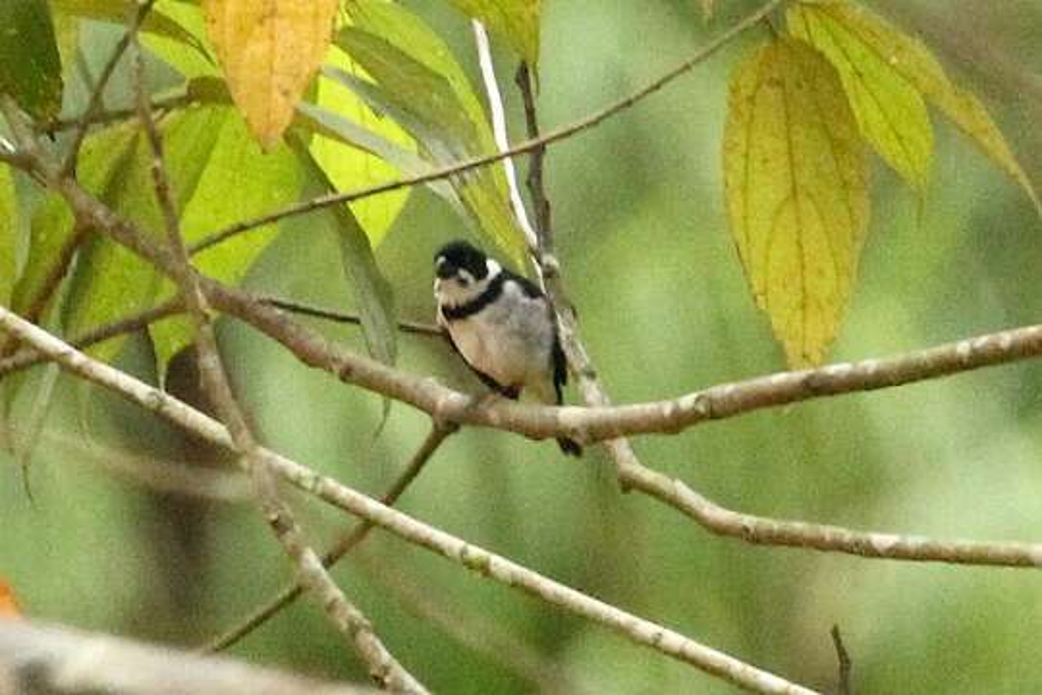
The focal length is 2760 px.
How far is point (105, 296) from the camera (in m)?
1.051
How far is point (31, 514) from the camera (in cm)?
166.8
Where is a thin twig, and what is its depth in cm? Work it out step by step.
Pixel: (338, 547)
Opposite edges: (203, 651), (452, 431)
Size in the image = sqrt((452 - 203)**2 + (651 - 431)**2) = 332 px
True size ~ 12.3 cm
Depth = focal length * true size / size in the image = 2760 * 12.3 / 332 = 102.3 cm
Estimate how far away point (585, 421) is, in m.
0.903
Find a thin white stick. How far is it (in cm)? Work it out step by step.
Pixel: (502, 134)
Opposite edges: (475, 20), (541, 277)
Size in the image = sqrt((541 - 475)**2 + (277 - 20)**2) = 265 px
True size ~ 11.3 cm
Depth = focal length * true size / size in the image = 2760 * 11.3 / 265 = 117.7 cm
